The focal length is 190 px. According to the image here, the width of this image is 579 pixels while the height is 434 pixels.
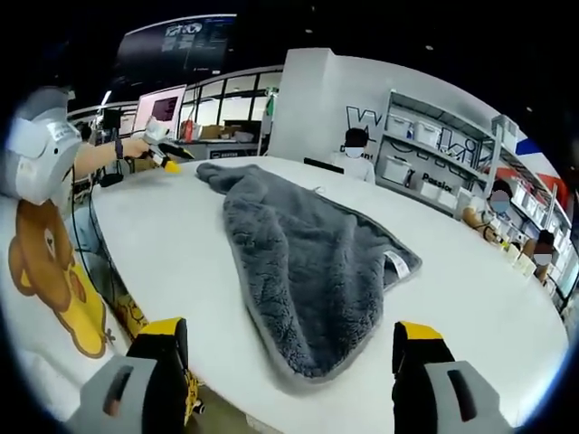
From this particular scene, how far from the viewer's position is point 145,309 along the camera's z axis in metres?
0.14

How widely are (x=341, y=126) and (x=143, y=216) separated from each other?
2700 mm

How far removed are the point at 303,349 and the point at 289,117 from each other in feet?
9.92

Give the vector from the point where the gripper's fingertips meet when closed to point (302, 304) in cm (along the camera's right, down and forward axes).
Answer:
(0.1, 1.9, 5.9)

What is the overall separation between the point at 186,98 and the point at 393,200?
20.133ft

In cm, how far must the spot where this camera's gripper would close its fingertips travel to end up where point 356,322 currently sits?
5.9

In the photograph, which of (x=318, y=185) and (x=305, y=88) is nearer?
(x=318, y=185)

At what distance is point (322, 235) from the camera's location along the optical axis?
319mm

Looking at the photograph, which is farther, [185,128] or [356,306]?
[185,128]

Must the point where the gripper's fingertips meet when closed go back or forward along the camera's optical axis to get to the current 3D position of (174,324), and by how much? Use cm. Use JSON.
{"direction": "back", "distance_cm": 4.7}

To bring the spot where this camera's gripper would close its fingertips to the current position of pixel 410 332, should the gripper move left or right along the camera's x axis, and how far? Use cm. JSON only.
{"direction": "right", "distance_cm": 5.2}

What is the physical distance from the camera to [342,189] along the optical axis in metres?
0.71

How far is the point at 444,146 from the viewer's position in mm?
1898

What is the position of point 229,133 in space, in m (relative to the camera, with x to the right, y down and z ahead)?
(-1.020, -1.639, 2.743)

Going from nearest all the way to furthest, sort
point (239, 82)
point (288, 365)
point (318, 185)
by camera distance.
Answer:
1. point (288, 365)
2. point (318, 185)
3. point (239, 82)

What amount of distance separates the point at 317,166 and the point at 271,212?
1.08m

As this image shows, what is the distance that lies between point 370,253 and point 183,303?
0.868 ft

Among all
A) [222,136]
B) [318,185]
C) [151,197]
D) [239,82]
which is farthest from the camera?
[239,82]

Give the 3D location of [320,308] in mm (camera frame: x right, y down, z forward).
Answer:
(30, 78, 181)

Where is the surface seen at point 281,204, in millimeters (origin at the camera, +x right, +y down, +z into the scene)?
(-20, -59, 411)

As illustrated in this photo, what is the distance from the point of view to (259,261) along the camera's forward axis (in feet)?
0.73

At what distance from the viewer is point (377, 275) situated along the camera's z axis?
0.22 meters

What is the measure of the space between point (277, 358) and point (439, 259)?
1.369 feet

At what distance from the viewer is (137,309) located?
0.14 m

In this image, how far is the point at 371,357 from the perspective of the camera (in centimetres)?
14.3

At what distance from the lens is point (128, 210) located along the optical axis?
31.1 cm

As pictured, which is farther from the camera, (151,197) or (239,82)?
(239,82)
